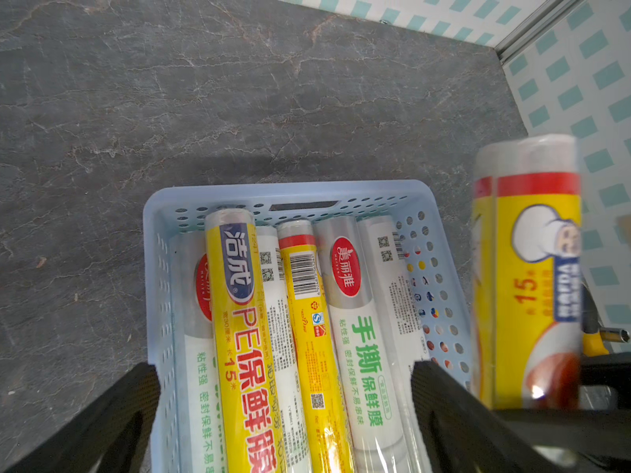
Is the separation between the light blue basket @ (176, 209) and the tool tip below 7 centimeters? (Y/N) N
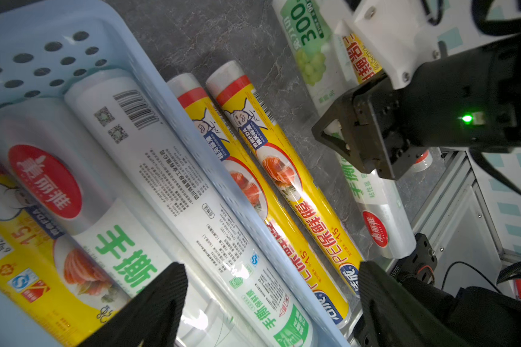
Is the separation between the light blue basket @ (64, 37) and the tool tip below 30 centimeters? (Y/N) Y
